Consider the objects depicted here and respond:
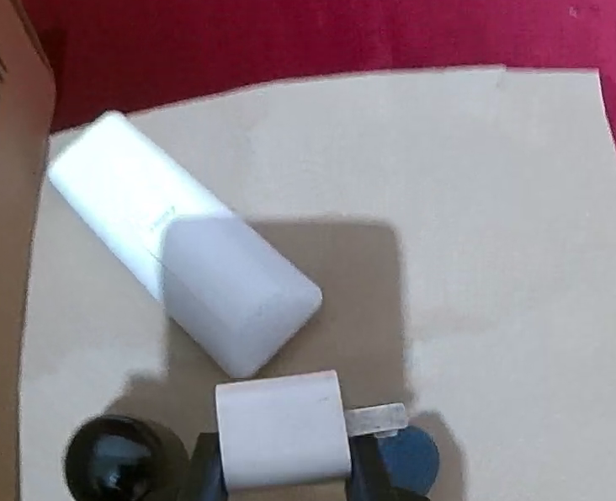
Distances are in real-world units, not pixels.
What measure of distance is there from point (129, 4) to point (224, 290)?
214 millimetres

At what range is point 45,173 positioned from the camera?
0.229m

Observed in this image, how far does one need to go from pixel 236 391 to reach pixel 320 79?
6.68 inches

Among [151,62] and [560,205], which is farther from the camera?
[151,62]

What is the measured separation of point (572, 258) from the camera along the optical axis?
209 mm

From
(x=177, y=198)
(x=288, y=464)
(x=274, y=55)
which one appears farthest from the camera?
(x=274, y=55)

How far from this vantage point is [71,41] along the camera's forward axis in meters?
0.271

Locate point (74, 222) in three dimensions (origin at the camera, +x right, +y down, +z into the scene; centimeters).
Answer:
(-10.5, -1.5, 21.7)

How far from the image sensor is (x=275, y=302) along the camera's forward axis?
0.601 ft

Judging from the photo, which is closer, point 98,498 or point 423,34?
point 98,498

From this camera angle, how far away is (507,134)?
0.228 metres

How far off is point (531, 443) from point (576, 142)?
14.5cm

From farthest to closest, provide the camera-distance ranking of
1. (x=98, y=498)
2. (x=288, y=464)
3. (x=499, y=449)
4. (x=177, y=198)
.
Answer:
(x=177, y=198)
(x=499, y=449)
(x=98, y=498)
(x=288, y=464)

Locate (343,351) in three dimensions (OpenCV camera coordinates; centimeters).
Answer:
(1.4, 3.8, 19.3)

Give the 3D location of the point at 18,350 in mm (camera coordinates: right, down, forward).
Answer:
(-121, 39, 189)

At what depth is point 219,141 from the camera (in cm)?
22.8

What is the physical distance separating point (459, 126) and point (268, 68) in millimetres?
99

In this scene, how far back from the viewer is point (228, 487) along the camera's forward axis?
0.106m

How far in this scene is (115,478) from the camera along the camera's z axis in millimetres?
142

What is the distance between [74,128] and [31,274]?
7.9 centimetres

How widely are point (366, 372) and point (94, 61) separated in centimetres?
22.1

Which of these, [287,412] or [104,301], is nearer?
[287,412]

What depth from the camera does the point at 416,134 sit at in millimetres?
227
